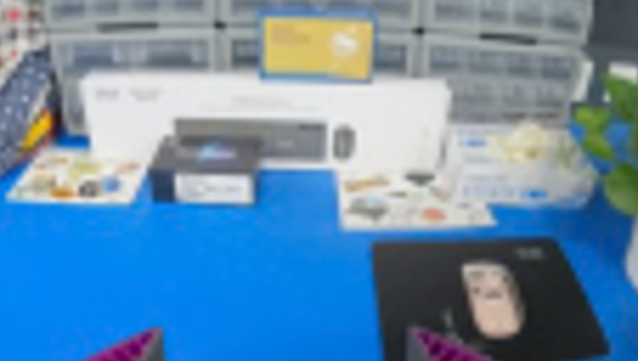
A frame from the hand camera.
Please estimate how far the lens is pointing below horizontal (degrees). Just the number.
34
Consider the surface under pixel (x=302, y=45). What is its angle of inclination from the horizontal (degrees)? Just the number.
89
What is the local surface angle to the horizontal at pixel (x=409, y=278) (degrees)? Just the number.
1
